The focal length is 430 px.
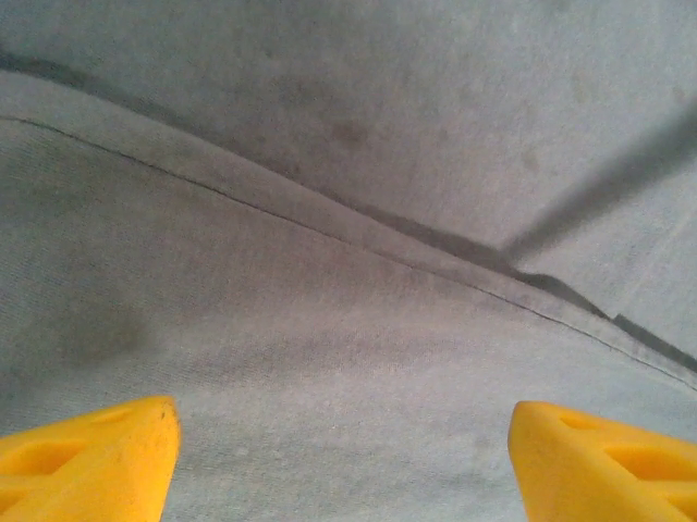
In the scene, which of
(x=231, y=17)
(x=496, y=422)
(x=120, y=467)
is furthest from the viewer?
(x=496, y=422)

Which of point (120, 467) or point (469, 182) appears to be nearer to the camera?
point (120, 467)

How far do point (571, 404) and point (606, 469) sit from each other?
0.490 ft

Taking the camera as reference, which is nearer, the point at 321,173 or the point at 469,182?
the point at 321,173

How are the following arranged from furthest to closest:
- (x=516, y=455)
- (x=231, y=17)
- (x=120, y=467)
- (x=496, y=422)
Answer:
1. (x=496, y=422)
2. (x=231, y=17)
3. (x=516, y=455)
4. (x=120, y=467)

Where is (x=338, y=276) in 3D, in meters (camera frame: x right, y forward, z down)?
(-0.001, 0.138, 0.004)

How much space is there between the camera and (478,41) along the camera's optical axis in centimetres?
14.6

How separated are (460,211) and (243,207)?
77 mm

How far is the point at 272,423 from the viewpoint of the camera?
0.449ft

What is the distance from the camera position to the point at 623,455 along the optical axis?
7.1 centimetres

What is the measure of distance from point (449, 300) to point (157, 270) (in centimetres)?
10.0

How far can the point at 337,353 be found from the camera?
0.467 ft

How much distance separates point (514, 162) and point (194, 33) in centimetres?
11.7

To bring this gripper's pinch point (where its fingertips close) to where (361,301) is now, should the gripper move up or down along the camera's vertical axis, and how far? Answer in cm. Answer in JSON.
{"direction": "up", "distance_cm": 2.2}

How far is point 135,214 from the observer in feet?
0.368

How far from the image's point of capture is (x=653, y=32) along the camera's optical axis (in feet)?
0.588

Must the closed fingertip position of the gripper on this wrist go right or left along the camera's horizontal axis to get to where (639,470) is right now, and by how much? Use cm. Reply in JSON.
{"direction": "right", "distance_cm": 5.0}

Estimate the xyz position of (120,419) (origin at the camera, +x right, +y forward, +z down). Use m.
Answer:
(-0.042, 0.081, 0.029)

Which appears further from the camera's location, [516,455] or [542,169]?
[542,169]

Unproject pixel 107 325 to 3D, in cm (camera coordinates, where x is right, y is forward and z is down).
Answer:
(-6.2, 11.4, 1.6)

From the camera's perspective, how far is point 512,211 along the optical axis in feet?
0.536

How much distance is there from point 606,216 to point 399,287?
10.6 centimetres

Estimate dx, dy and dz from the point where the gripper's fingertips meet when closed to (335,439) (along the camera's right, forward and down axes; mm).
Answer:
(-3, 53, 26)

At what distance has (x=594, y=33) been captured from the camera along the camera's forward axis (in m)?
0.166

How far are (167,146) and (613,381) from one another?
0.715ft

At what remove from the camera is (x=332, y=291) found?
138 millimetres

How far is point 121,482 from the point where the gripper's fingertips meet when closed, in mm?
44
